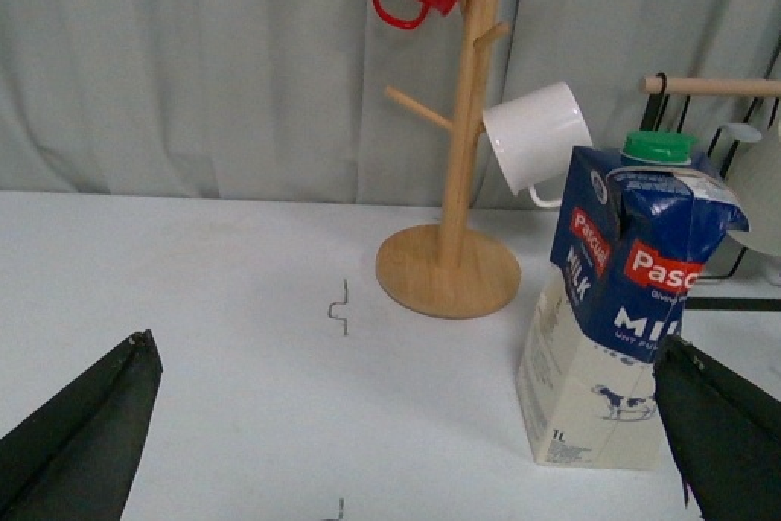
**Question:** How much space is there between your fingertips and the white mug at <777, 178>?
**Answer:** 17.6 inches

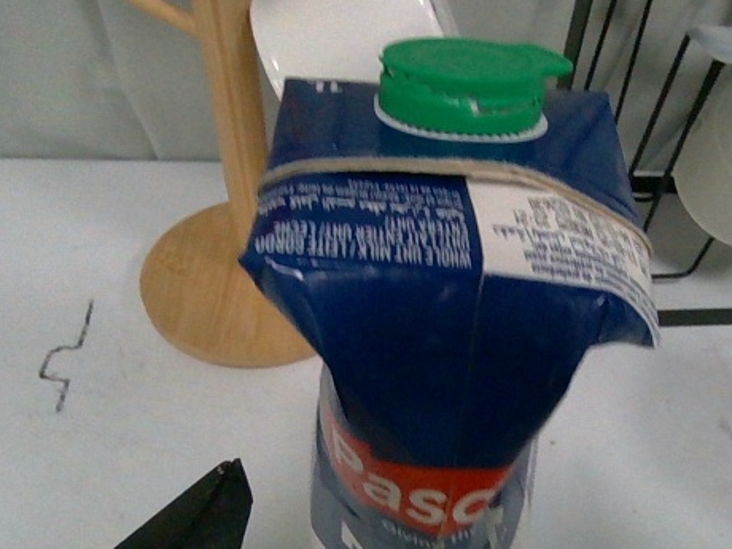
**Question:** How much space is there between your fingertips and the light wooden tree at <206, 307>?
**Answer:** 10.0 inches

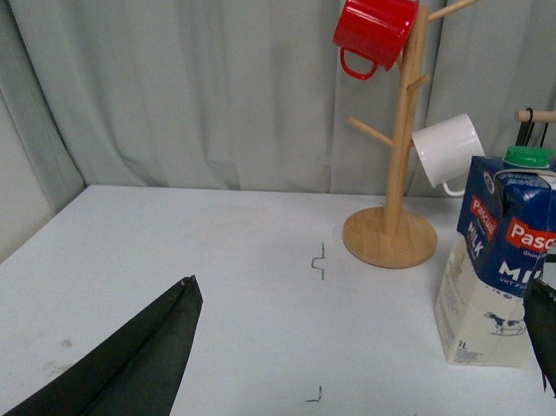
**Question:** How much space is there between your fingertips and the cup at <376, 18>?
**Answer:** 13.0 inches

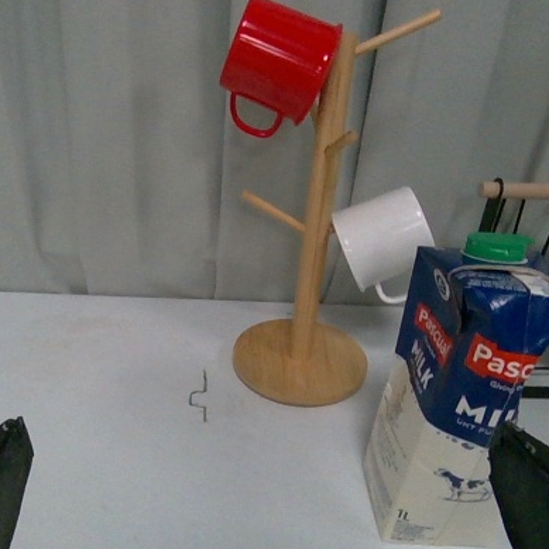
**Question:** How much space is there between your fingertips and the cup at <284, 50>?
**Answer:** 13.0 inches

